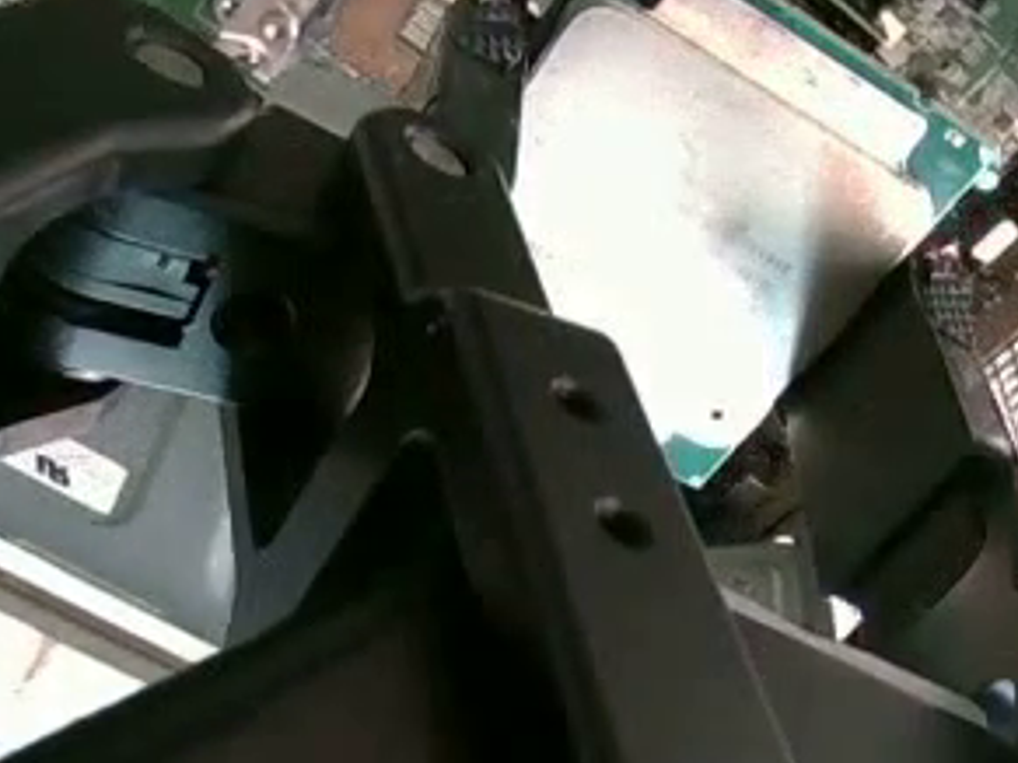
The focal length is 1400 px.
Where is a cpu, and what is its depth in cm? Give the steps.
Position in the image: (701, 197)
Edges: (542, 51), (841, 320)
Size in the image = sqrt((841 - 542)^2 + (320 - 51)^2) = 402 px
Actual size: about 4.4 cm
Depth = focal length * actual size / size in the image = 1400 * 4.4 / 402 = 15.3 cm
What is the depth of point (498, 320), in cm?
9.4
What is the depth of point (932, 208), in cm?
15.1
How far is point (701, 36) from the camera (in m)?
0.140
